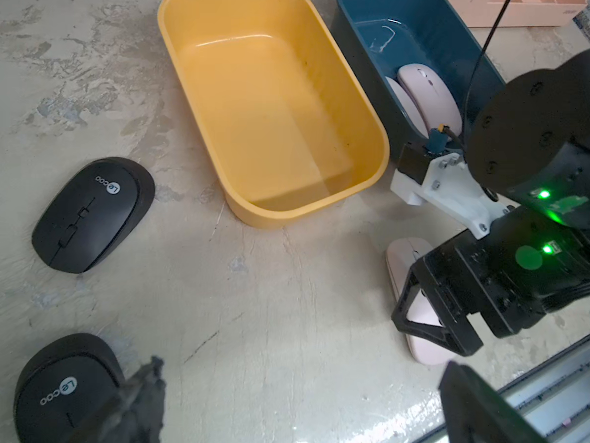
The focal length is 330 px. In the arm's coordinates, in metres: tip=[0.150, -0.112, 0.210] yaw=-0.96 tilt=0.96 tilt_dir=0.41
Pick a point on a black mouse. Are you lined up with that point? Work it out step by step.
Black mouse: at (100, 205)
Spot straight below the gripper: (245, 374)
Error right in the picture ≈ -0.122 m
Error up in the picture ≈ 0.111 m
Picture right, in the arm's axes = (cos(yaw), sin(yaw)) = (cos(-0.96), sin(-0.96)) = (0.574, -0.819)
Picture up, in the arm's axes = (-sin(yaw), cos(yaw)) = (0.819, 0.574)
Move = error right · picture right + error up · picture up = -0.122 · (0.574, -0.819) + 0.111 · (0.819, 0.574) = (0.021, 0.164) m
New position = tip + move = (0.150, -0.112) + (0.021, 0.164) = (0.171, 0.052) m
Distance to move = √(0.021² + 0.164²) = 0.165 m
Lined up (within 0.02 m)? 0.165 ≥ 0.02, so no
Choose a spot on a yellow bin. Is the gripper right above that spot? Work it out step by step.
Yellow bin: at (284, 114)
Spot straight below the gripper: (245, 374)
Error right in the picture ≈ 0.022 m
Error up in the picture ≈ 0.239 m
Picture right, in the arm's axes = (cos(yaw), sin(yaw)) = (cos(-0.96), sin(-0.96)) = (0.574, -0.819)
Picture up, in the arm's axes = (-sin(yaw), cos(yaw)) = (0.819, 0.574)
Move = error right · picture right + error up · picture up = 0.022 · (0.574, -0.819) + 0.239 · (0.819, 0.574) = (0.208, 0.119) m
New position = tip + move = (0.150, -0.112) + (0.208, 0.119) = (0.358, 0.007) m
Distance to move = √(0.208² + 0.119²) = 0.240 m
Lined up (within 0.02 m)? 0.240 ≥ 0.02, so no
